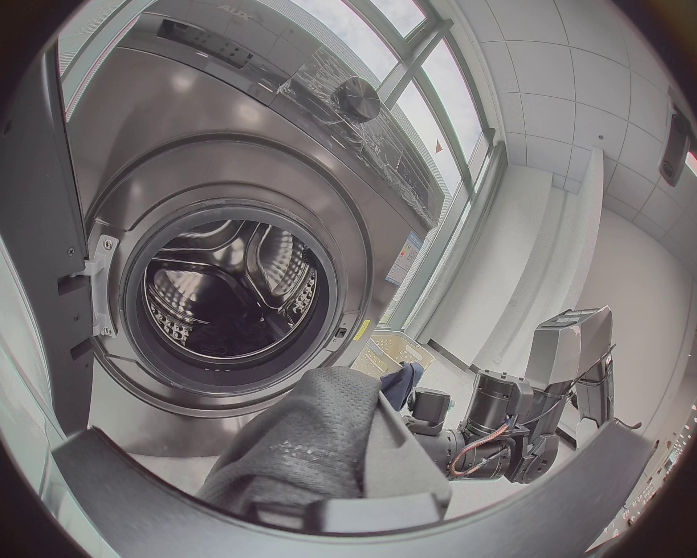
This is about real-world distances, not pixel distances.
how far away is pixel <396, 335> from pixel <357, 283>
Tell me briefly.
~74.4 cm

Guess how far pixel <377, 341> is from the lens. Tell me briefly.
86.9 cm, roughly.

Tell me the distance from the viewpoint to pixel <309, 217>. Tell me briefly.
It's about 23.9 cm away.

Figure out whether pixel <199, 344> or pixel <396, 335> is nearer the camera. Tell me briefly.
The nearer one is pixel <199, 344>.

ok so pixel <466, 365> and pixel <357, 283>, which one is further away from the camera in this shot
Tell me briefly.
Pixel <466, 365> sits farther back.

distance from camera to pixel <399, 194>? Tell me briefly.
29.2 cm.

